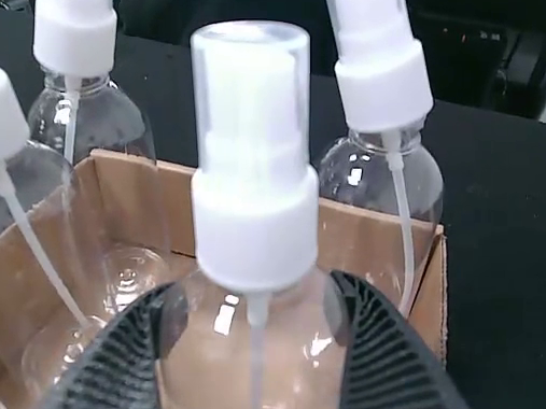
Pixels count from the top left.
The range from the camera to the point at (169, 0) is 56.9 centimetres.
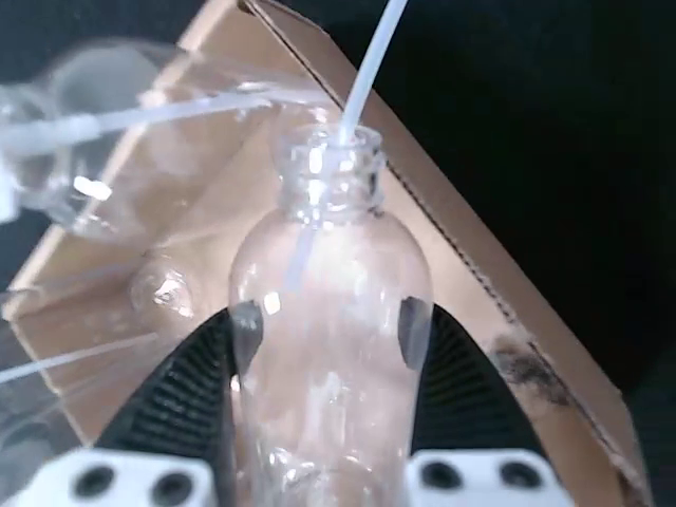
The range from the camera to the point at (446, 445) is 8.6 centimetres.
